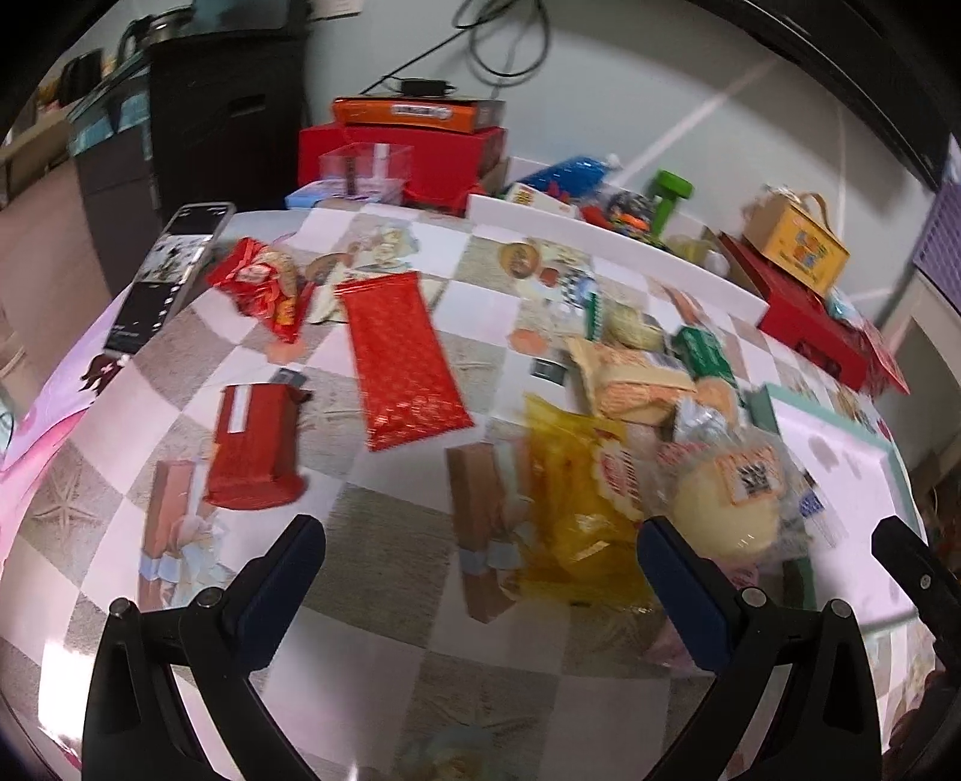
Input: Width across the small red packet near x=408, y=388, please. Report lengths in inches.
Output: 2.1
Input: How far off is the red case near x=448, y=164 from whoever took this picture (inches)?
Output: 17.3
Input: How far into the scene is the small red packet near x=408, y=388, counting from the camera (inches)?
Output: 8.2
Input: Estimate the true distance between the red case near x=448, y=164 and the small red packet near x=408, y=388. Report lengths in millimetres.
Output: 412
